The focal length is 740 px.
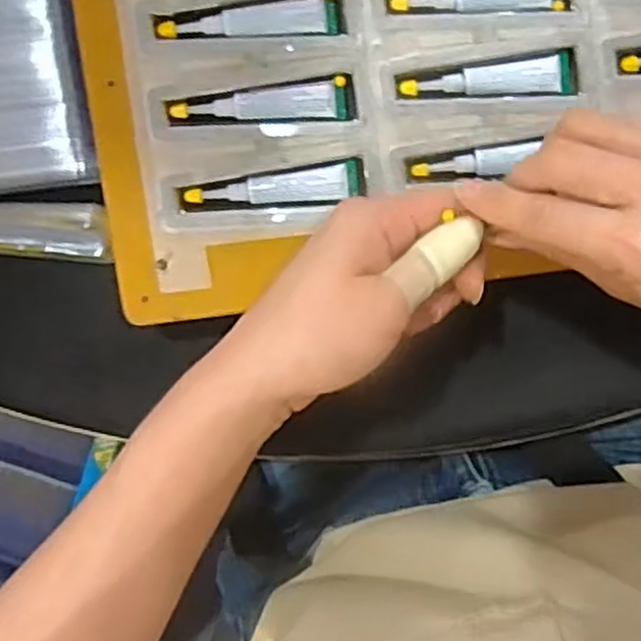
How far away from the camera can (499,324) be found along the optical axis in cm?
41.1

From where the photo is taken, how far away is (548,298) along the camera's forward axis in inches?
15.99

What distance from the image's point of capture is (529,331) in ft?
1.351

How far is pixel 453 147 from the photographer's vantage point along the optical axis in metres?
0.359

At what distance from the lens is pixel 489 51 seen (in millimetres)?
346

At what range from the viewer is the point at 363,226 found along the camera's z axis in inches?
11.29

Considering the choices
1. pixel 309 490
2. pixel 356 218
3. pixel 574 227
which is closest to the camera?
pixel 574 227

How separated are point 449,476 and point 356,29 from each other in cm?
25.9

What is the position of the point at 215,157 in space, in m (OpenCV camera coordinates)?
(-0.050, -0.081, 0.368)

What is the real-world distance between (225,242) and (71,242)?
91 mm

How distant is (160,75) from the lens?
36.4 cm

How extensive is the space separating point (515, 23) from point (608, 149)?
0.117 meters

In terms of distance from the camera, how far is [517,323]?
41.1cm

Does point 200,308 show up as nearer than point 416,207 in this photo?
No

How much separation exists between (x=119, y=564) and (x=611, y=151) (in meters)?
0.238

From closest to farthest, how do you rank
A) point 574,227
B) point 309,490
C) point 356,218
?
1. point 574,227
2. point 356,218
3. point 309,490

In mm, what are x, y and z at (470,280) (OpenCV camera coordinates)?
(63, -17, 306)

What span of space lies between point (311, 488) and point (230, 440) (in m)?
0.223

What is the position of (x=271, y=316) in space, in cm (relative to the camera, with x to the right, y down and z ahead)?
(-1.7, -0.3, 28.3)

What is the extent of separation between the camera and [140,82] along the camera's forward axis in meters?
0.365

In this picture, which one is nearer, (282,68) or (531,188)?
(531,188)

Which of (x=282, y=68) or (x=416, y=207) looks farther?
(x=282, y=68)
